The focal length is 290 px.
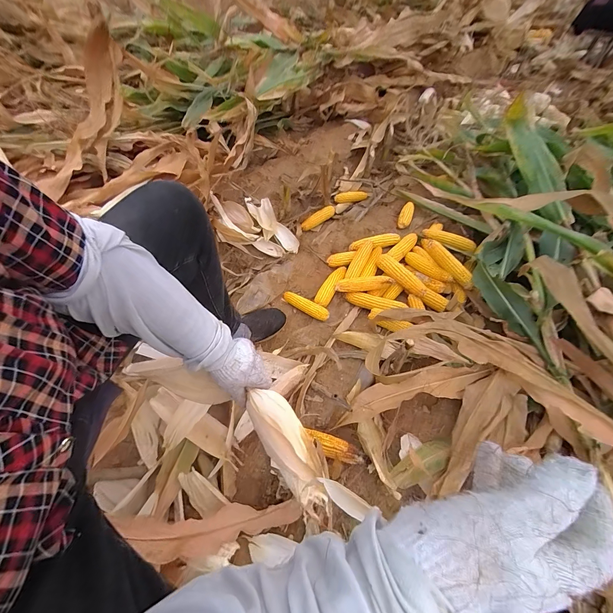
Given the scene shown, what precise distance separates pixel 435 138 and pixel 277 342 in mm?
1498

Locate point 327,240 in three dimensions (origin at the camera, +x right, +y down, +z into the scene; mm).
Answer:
(78, -251, 1117)

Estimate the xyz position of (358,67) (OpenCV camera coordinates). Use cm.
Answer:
(33.2, -153.9, 189.6)

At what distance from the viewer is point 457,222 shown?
1.153 meters

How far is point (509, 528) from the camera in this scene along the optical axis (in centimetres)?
16.8

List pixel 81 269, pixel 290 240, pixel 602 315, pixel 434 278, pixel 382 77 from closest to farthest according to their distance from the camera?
pixel 81 269 → pixel 602 315 → pixel 434 278 → pixel 290 240 → pixel 382 77

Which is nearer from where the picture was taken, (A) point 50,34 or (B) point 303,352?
(B) point 303,352

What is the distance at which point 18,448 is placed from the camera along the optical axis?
21.7 centimetres

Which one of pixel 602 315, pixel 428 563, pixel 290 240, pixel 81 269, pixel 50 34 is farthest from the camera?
pixel 50 34

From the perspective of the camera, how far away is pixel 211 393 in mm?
566

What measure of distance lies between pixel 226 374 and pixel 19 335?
0.303m

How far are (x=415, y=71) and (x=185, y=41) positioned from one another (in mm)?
1423

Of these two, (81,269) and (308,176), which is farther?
(308,176)

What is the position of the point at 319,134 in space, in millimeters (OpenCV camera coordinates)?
(69, -904, 1553)

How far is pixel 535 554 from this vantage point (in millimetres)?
164

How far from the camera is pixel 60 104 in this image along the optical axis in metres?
1.299

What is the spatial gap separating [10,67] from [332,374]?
6.373 ft

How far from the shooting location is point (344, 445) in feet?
2.347

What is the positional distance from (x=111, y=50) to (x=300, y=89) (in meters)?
0.953

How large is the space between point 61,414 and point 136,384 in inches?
20.46

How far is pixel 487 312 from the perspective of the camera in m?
0.942

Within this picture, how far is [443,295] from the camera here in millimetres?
992

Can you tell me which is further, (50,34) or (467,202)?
(50,34)
